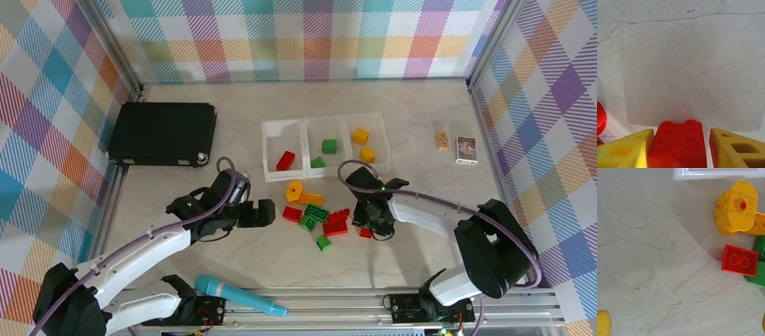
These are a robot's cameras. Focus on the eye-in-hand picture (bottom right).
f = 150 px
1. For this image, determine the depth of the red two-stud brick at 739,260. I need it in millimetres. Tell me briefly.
192 millimeters or so.
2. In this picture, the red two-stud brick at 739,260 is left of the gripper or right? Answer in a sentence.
For the red two-stud brick at 739,260, it's right.
